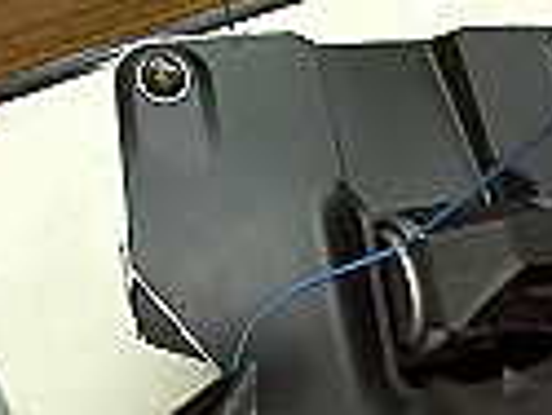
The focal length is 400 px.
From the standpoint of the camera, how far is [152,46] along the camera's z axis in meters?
0.432

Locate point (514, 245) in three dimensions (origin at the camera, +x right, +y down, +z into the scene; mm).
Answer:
(156, 25, 251)

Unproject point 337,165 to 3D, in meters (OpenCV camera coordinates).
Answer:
(0.067, -0.045, 0.429)

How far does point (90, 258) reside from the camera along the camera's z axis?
67.0cm

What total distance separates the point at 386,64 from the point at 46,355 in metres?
0.662

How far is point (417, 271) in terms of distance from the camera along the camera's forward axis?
0.322m

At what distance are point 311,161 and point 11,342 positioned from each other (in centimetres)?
55.0

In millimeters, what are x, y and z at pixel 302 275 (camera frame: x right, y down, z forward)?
(26, 67, 389)

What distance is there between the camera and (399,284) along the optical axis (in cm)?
33.4

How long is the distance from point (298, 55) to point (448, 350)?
0.355 meters

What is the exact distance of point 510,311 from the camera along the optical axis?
27.4 centimetres

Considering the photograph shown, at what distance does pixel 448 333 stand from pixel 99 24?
2.384ft

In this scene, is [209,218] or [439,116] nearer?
[209,218]

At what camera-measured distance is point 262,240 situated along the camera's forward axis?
40.0 cm

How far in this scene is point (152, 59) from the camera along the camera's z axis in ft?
1.407

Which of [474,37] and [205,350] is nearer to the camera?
[205,350]

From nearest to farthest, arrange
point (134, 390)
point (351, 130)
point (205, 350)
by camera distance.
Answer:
point (205, 350), point (351, 130), point (134, 390)

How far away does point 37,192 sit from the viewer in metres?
0.665

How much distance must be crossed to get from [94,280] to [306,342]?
433 mm

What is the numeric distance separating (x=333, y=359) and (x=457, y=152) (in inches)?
12.04

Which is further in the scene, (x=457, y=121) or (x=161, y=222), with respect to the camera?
(x=457, y=121)

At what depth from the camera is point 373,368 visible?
0.364 meters

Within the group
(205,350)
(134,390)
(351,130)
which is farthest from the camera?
(134,390)
